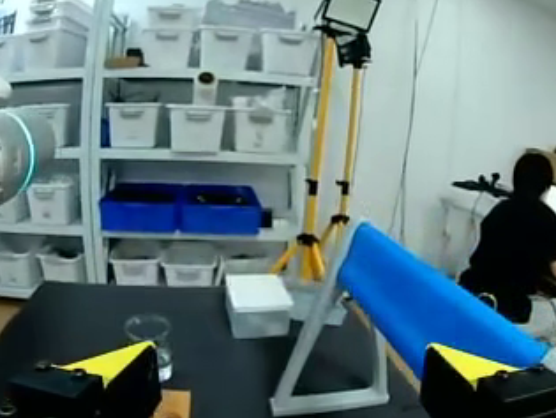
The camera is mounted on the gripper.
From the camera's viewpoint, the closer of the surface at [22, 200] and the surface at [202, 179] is the surface at [22, 200].
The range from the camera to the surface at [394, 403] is 0.46 meters.
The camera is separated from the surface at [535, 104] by 2.75 meters.
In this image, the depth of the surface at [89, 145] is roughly 1.72 meters.
